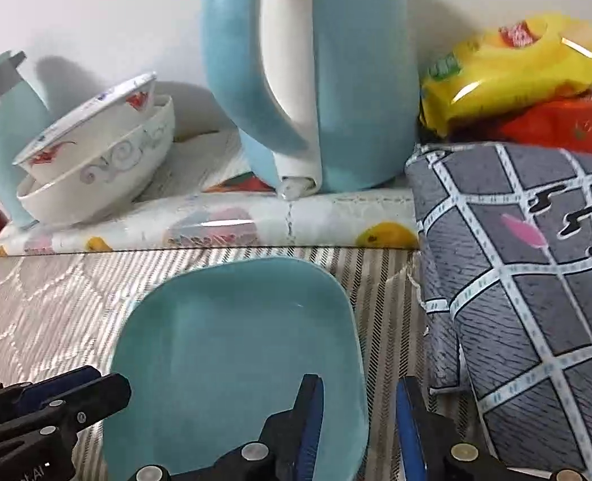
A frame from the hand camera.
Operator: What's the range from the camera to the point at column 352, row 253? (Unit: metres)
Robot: Approximately 0.22 meters.
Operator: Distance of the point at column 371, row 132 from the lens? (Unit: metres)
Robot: About 0.22 meters.
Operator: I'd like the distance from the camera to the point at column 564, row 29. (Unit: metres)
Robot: Roughly 0.17 meters from the viewpoint.
